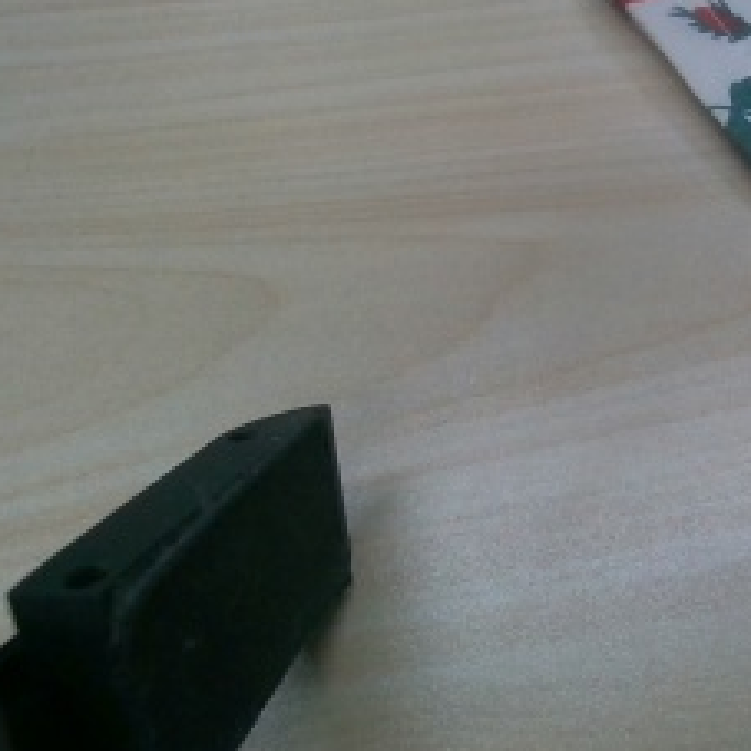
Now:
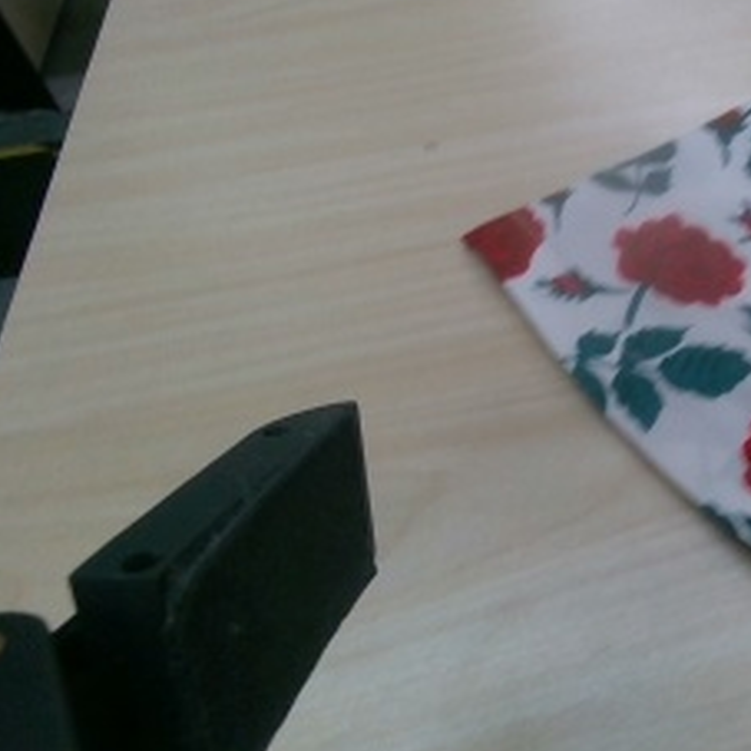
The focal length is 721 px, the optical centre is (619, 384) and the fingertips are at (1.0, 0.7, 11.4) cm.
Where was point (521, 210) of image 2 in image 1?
out of view
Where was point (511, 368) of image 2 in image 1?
[636, 119]
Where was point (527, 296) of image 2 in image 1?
[661, 24]
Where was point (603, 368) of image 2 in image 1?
out of view
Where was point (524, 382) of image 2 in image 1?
[654, 137]
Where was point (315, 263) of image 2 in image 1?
out of view
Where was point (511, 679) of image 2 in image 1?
[638, 522]
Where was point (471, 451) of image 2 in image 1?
[582, 217]
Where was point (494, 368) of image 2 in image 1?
[612, 118]
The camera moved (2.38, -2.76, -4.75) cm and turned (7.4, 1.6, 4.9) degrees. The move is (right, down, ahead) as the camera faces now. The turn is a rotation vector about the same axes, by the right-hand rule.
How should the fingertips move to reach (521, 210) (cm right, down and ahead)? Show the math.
Match in image 1: out of view, so can't triangulate
Depth: about 21.9 cm
Right of the camera = (x - centre x) * depth / focal length = (521 - 619) * 21.9 / 721 = -3.0 cm
Down from the camera = (y - centre y) * depth / focal length = (210 - 384) * 21.9 / 721 = -5.3 cm
Offset = (right, down, depth) - fingertips = (-3.0, -5.3, 21.9) - (1.0, 0.7, 11.4) = (-4.0, -6.0, 10.5) cm
Would the fingertips close on that exact spot? no
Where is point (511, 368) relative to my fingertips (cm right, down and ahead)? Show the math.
Match in image 1: (636, 119)
Lens distortion: small
Corrected for the turn = (636, 119) rotated by (-7.4, -1.6, -4.9) degrees = (598, 221)
Disparity in y = 221 - 368 = -147 px
Pixels from centre = 221 - 384 = -163 px
Depth = (focal length * move down - pixels from centre * move ahead) / disparity = (721 * (-2.76) - (-163) * (-4.75)) / (-147) = (-1989.96 - 774.25) / (-147) = -2764.21 / (-147) = 18.8 cm
Right of the camera = (x - centre x) * depth / focal length = (511 - 619) * 18.8 / 721 = -2.8 cm
Down from the camera = (y - centre y) * depth / focal length = (368 - 384) * 18.8 / 721 = -0.4 cm
Offset = (right, down, depth) - fingertips = (-2.8, -0.4, 18.8) - (1.0, 0.7, 11.4) = (-3.8, -1.1, 7.4) cm
Would the fingertips close on that exact spot? no
